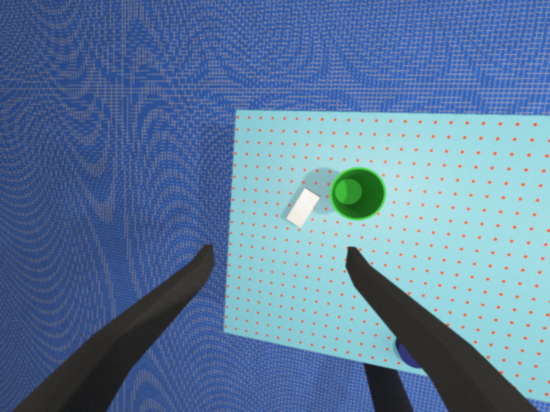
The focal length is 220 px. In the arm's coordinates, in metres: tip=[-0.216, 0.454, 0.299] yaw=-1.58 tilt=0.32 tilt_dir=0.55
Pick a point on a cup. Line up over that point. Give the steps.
Cup: pixel (357, 193)
Where the gripper would land: (306, 207)
Gap right in the picture ~ 0.095 m
Gap up in the picture ~ 0.027 m
Picture right, in the arm's axes = (cos(yaw), sin(yaw)) = (cos(-1.58), sin(-1.58)) = (-0.009, -1.000)
Picture up, in the arm's axes = (-sin(yaw), cos(yaw)) = (1.000, -0.009)
Move = gap right * picture right + gap up * picture up = 0.095 * (-0.009, -1.000) + 0.027 * (1.000, -0.009) = (0.026, -0.095) m
Target = tip + move = (-0.216, 0.454) + (0.026, -0.095) = (-0.190, 0.359) m
Length of the move = sqrt(0.026**2 + (-0.095)**2) = 0.098 m
Lined up before moving (within 0.02 m)? 0.098 >= 0.02, so no
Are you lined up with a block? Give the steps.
Block: pixel (302, 207)
Where the gripper would land: (306, 207)
Gap right in the picture ~ -0.008 m
Gap up in the picture ~ 0.000 m
Picture right, in the arm's axes = (cos(yaw), sin(yaw)) = (cos(-1.58), sin(-1.58)) = (-0.009, -1.000)
Picture up, in the arm's axes = (-sin(yaw), cos(yaw)) = (1.000, -0.009)
Move = gap right * picture right + gap up * picture up = -0.008 * (-0.009, -1.000) + 0.000 * (1.000, -0.009) = (0.000, 0.008) m
Target = tip + move = (-0.216, 0.454) + (0.000, 0.008) = (-0.216, 0.462) m
Length of the move = sqrt(0.000**2 + 0.008**2) = 0.008 m
Lined up (within 0.02 m)? 0.008 < 0.02, so yes
